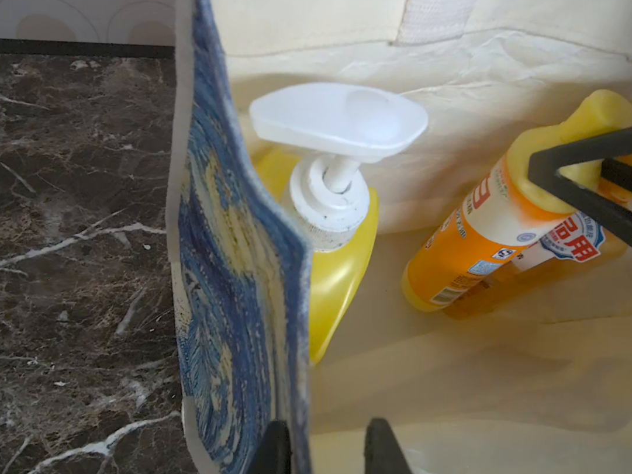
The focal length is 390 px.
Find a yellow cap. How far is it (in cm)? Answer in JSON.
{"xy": [605, 111], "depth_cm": 19.8}
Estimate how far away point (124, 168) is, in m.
0.393
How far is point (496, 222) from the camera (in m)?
0.250
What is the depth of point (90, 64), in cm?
42.8
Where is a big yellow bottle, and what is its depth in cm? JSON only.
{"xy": [508, 211], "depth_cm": 23.9}
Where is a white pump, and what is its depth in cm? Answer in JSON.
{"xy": [359, 124], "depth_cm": 11.9}
